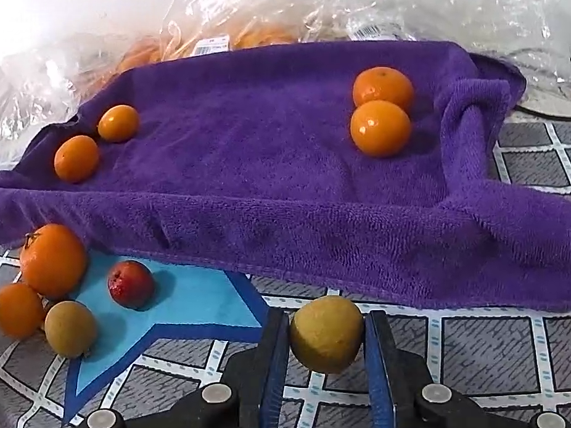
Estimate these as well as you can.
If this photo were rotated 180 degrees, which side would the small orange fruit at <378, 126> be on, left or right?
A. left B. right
A
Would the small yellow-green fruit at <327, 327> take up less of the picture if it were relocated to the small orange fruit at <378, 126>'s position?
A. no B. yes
B
